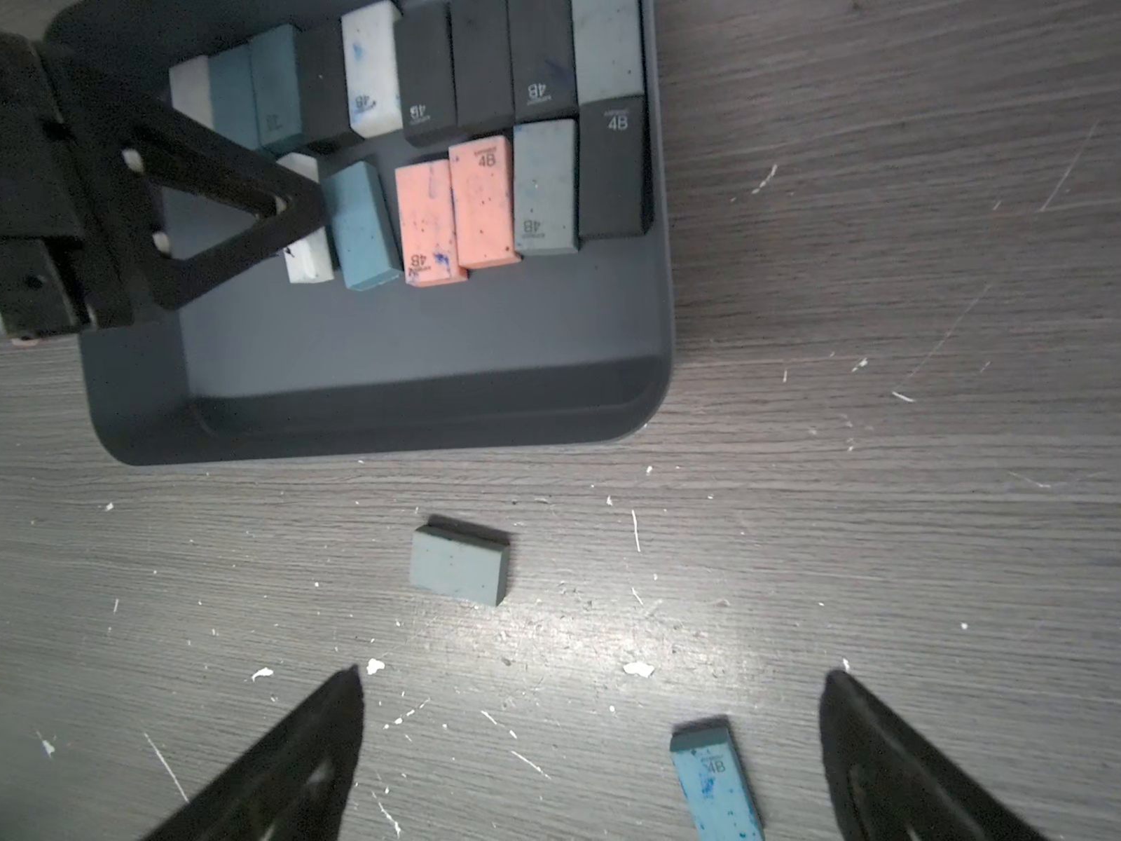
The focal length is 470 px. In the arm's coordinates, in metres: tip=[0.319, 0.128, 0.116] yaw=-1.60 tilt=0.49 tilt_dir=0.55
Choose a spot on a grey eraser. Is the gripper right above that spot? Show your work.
Grey eraser: pixel (457, 568)
Where the gripper would land: (676, 540)
Error right in the image ≈ -0.098 m
Error up in the image ≈ -0.018 m
Image right, in the arm's axes = (cos(yaw), sin(yaw)) = (cos(-1.60), sin(-1.60)) = (-0.029, -1.000)
Image up, in the arm's axes = (-sin(yaw), cos(yaw)) = (1.000, -0.029)
Move = error right * image right + error up * image up = -0.098 * (-0.029, -1.000) + (-0.018) * (1.000, -0.029) = (-0.015, 0.099) m
Goal = tip + move = (0.319, 0.128) + (-0.015, 0.099) = (0.304, 0.227) m
Length of the move = sqrt((-0.015)^2 + 0.099^2) = 0.100 m
Lined up (within 0.02 m)? 0.100 >= 0.02, so no
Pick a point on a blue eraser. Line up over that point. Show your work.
Blue eraser: pixel (359, 217)
Where the gripper would land: (676, 540)
Error right in the image ≈ -0.137 m
Error up in the image ≈ 0.126 m
Image right, in the arm's axes = (cos(yaw), sin(yaw)) = (cos(-1.60), sin(-1.60)) = (-0.029, -1.000)
Image up, in the arm's axes = (-sin(yaw), cos(yaw)) = (1.000, -0.029)
Move = error right * image right + error up * image up = -0.137 * (-0.029, -1.000) + 0.126 * (1.000, -0.029) = (0.130, 0.133) m
Goal = tip + move = (0.319, 0.128) + (0.130, 0.133) = (0.449, 0.261) m
Length of the move = sqrt(0.130^2 + 0.133^2) = 0.186 m
Already lined up (within 0.02 m)? 0.186 >= 0.02, so no
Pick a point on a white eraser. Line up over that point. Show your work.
White eraser: pixel (373, 94)
Where the gripper would land: (676, 540)
Error right in the image ≈ -0.128 m
Error up in the image ≈ 0.172 m
Image right, in the arm's axes = (cos(yaw), sin(yaw)) = (cos(-1.60), sin(-1.60)) = (-0.029, -1.000)
Image up, in the arm's axes = (-sin(yaw), cos(yaw)) = (1.000, -0.029)
Move = error right * image right + error up * image up = -0.128 * (-0.029, -1.000) + 0.172 * (1.000, -0.029) = (0.176, 0.123) m
Goal = tip + move = (0.319, 0.128) + (0.176, 0.123) = (0.495, 0.251) m
Length of the move = sqrt(0.176^2 + 0.123^2) = 0.215 m
Already lined up (within 0.02 m)? 0.215 >= 0.02, so no
